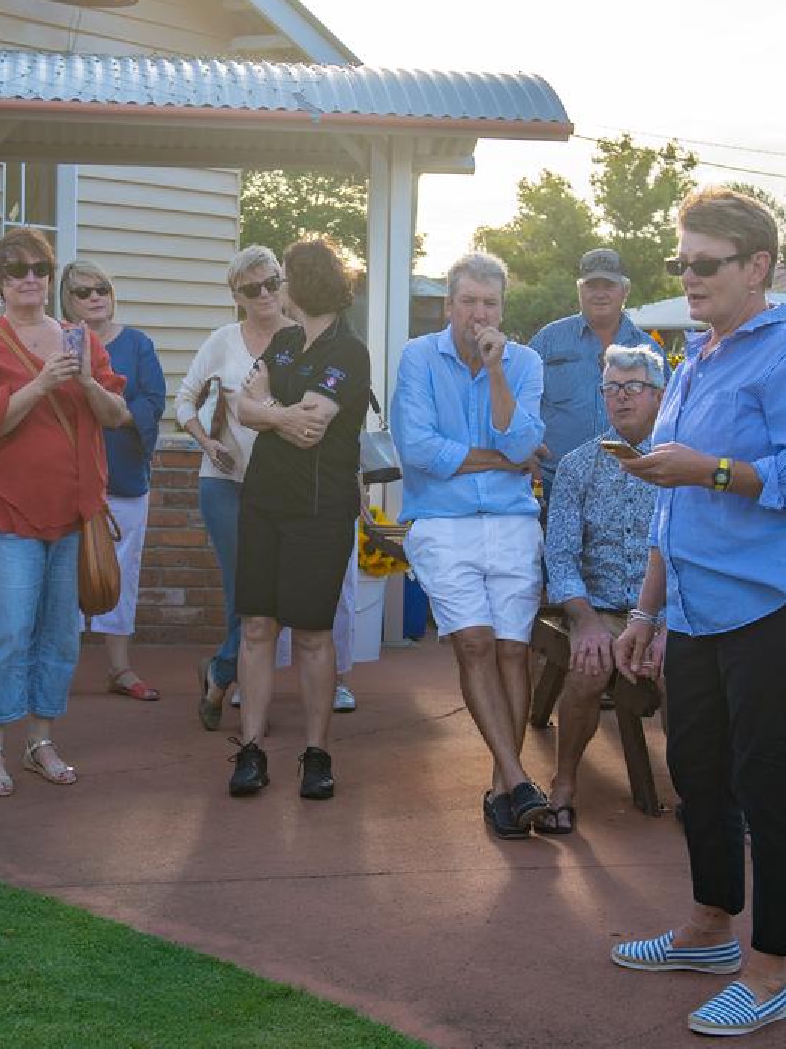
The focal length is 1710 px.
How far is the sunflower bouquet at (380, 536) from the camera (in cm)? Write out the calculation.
Edge pixels: (379, 505), (379, 576)
Actual size ≈ 35.6 cm
Size in pixels = 576 - 505 = 71 px
Distance from the camera = focal length * actual size / size in pixels = 1710 * 35.6 / 71 = 857.4 cm
